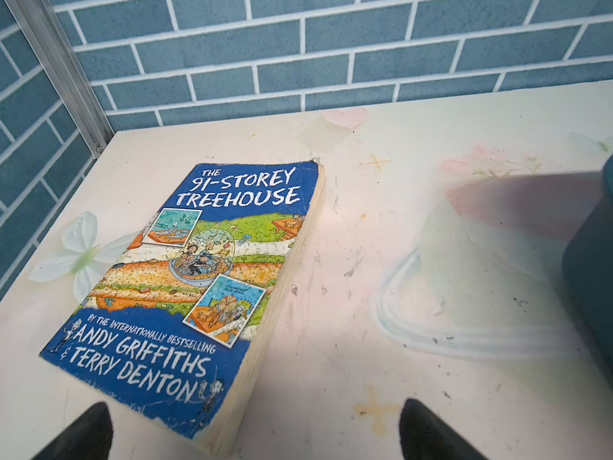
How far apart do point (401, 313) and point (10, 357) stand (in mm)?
280

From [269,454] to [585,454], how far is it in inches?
5.93

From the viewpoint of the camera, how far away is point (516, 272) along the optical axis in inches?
8.97

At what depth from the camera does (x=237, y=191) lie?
246 millimetres

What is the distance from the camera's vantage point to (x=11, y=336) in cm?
18.9

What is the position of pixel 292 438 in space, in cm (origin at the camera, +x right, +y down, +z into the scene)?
(-0.8, 10.6, 15.8)

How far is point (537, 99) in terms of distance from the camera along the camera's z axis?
1.231 feet

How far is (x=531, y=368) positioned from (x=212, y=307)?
0.604ft

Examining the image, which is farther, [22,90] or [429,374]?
[22,90]

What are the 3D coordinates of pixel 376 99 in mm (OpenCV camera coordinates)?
(91, -167, 429)

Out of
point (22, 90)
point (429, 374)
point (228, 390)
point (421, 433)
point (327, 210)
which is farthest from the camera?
point (22, 90)

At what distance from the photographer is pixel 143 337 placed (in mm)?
161

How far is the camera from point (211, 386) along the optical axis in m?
0.139

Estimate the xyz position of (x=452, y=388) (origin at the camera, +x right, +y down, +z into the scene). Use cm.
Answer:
(7.9, 8.3, 17.8)

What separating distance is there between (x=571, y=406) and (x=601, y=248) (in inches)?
3.07

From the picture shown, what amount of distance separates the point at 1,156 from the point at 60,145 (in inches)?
3.31

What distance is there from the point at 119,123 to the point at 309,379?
45.4cm

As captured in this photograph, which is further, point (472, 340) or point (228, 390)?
point (472, 340)

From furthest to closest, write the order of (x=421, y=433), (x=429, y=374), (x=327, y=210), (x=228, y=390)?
(x=327, y=210), (x=429, y=374), (x=228, y=390), (x=421, y=433)

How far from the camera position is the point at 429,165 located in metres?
0.307

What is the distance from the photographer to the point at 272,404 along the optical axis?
0.550 feet

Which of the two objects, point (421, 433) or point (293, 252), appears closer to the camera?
point (421, 433)

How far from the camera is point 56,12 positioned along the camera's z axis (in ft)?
1.051
